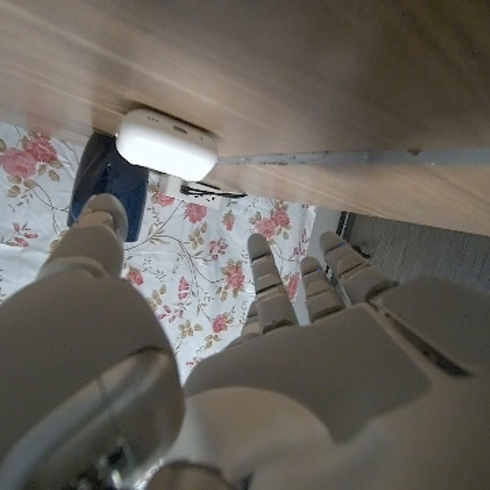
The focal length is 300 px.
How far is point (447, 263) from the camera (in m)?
1.393
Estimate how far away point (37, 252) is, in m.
0.643
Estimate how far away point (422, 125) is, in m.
0.096
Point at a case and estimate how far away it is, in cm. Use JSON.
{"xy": [165, 142], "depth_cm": 17.0}
